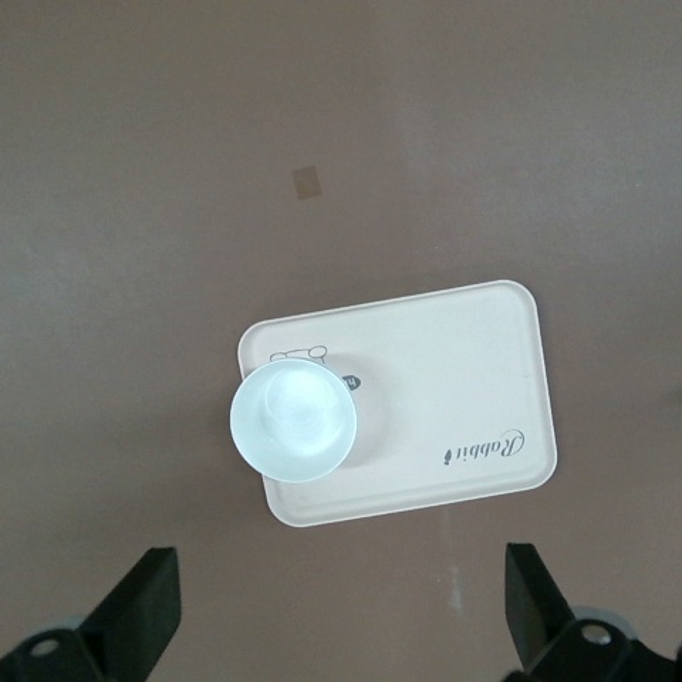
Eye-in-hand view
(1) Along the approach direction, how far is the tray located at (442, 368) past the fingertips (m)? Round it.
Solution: 0.41 metres
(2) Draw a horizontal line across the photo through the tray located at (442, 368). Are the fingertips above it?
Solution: no
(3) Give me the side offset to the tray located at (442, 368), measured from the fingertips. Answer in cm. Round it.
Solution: right by 7 centimetres
